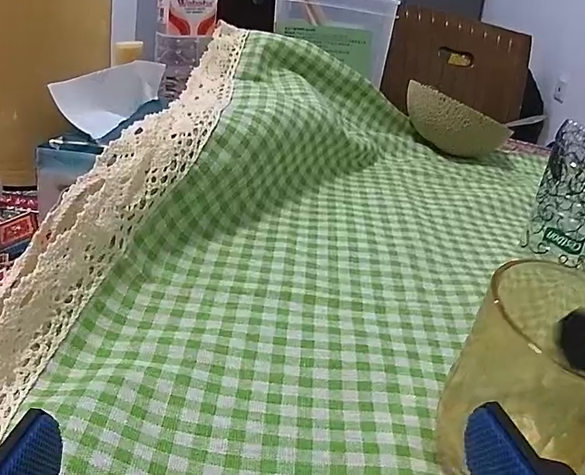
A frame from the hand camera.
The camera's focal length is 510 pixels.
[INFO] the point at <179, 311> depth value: 0.275m
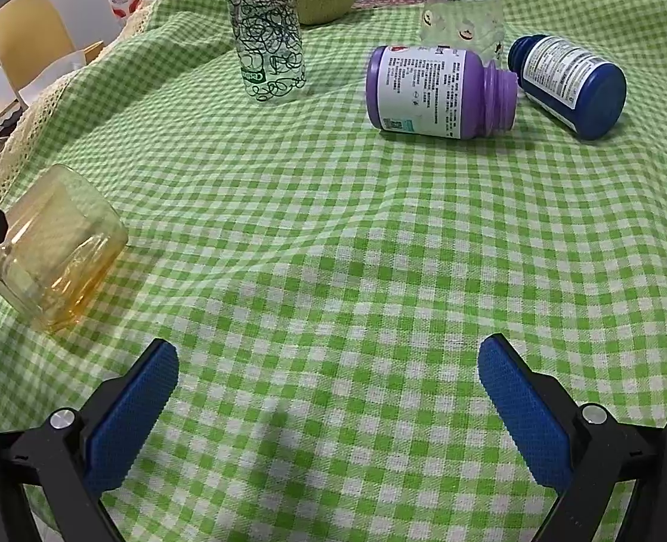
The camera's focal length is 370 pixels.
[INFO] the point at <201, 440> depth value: 0.145m
